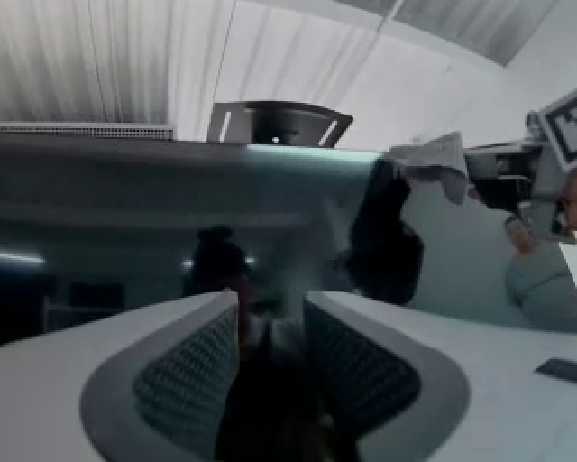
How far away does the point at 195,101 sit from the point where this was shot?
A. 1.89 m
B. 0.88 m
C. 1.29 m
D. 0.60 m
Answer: A
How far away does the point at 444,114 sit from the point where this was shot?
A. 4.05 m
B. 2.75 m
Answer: B
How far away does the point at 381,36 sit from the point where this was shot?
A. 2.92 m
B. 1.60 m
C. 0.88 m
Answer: B
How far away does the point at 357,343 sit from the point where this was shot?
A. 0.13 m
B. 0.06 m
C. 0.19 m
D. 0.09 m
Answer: D
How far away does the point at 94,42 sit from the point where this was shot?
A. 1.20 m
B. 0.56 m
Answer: A
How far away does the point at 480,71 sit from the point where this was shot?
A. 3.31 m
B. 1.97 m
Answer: B
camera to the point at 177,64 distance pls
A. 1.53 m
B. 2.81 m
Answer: A
